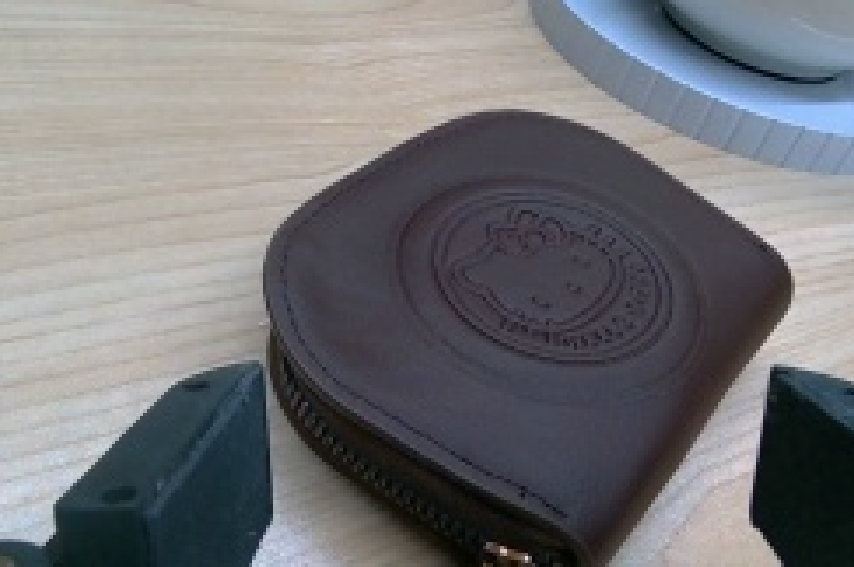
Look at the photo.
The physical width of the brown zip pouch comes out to 8.5 cm.
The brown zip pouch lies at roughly 14.6 cm from the camera.
